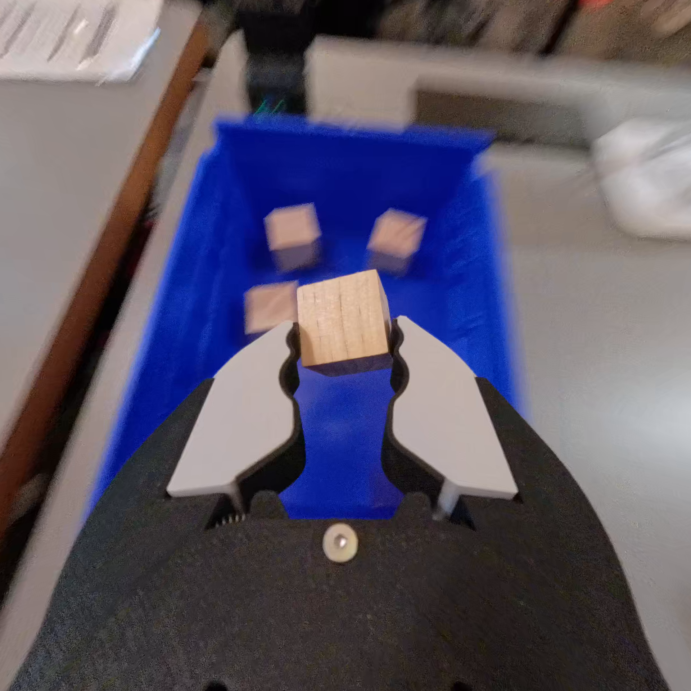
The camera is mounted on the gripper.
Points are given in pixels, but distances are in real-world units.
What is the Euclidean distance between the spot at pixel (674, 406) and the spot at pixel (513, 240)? 220 mm
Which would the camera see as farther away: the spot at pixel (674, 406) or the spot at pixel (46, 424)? the spot at pixel (674, 406)
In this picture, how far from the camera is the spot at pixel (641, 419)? 267 mm
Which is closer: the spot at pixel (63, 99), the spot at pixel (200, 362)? the spot at pixel (200, 362)
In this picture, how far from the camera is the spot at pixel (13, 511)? 216 mm
